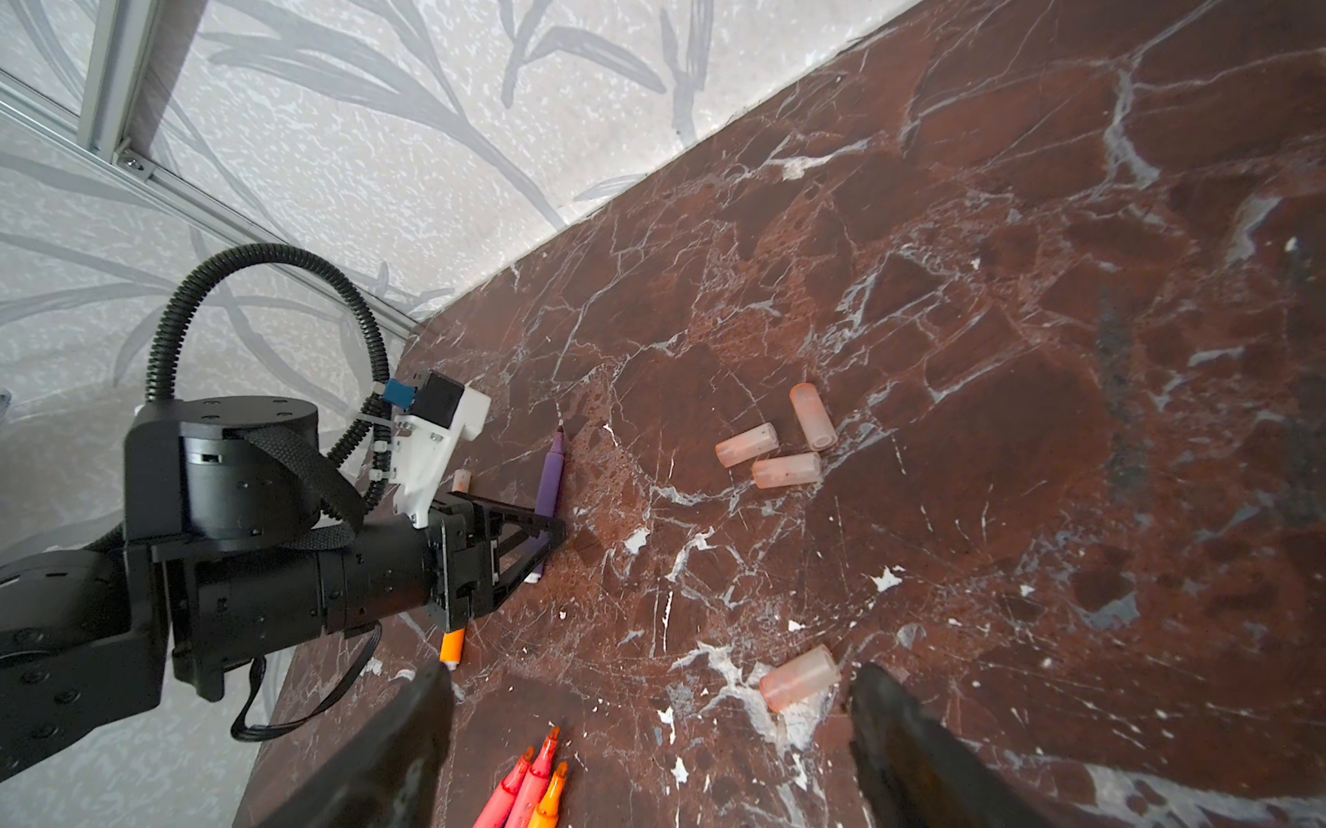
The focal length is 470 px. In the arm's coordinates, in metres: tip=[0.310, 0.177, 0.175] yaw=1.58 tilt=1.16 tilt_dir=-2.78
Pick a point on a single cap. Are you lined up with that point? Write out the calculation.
Single cap: pixel (797, 677)
Spot straight below the gripper: (876, 710)
Error right in the image ≈ -0.029 m
Error up in the image ≈ 0.013 m
Image right, in the arm's axes = (cos(yaw), sin(yaw)) = (cos(1.58), sin(1.58)) = (-0.009, 1.000)
Image up, in the arm's axes = (-sin(yaw), cos(yaw)) = (-1.000, -0.009)
Move = error right · image right + error up · image up = -0.029 · (-0.009, 1.000) + 0.013 · (-1.000, -0.009) = (-0.013, -0.029) m
Target = tip + move = (0.310, 0.177) + (-0.013, -0.029) = (0.297, 0.148) m
Distance to move = √((-0.013)² + (-0.029)²) = 0.032 m
Lined up (within 0.02 m)? 0.032 ≥ 0.02, so no
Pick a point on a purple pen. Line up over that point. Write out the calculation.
Purple pen: pixel (551, 478)
Spot straight below the gripper: (876, 710)
Error right in the image ≈ -0.212 m
Error up in the image ≈ 0.162 m
Image right, in the arm's axes = (cos(yaw), sin(yaw)) = (cos(1.58), sin(1.58)) = (-0.009, 1.000)
Image up, in the arm's axes = (-sin(yaw), cos(yaw)) = (-1.000, -0.009)
Move = error right · image right + error up · image up = -0.212 · (-0.009, 1.000) + 0.162 · (-1.000, -0.009) = (-0.160, -0.213) m
Target = tip + move = (0.310, 0.177) + (-0.160, -0.213) = (0.150, -0.036) m
Distance to move = √((-0.160)² + (-0.213)²) = 0.266 m
Already lined up (within 0.02 m)? 0.266 ≥ 0.02, so no
